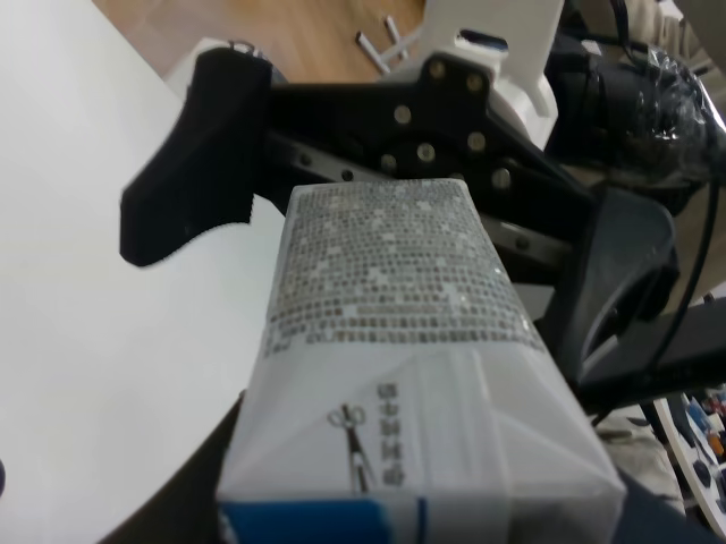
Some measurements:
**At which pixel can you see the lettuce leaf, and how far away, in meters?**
I can't answer that: there isn't a lettuce leaf in the photo.

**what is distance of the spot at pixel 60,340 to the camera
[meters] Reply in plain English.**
That's 0.439 m.

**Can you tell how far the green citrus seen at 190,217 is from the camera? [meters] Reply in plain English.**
I can't find the green citrus in this picture.

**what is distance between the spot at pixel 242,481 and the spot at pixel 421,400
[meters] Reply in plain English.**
That's roughly 0.022 m.

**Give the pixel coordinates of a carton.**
398,340

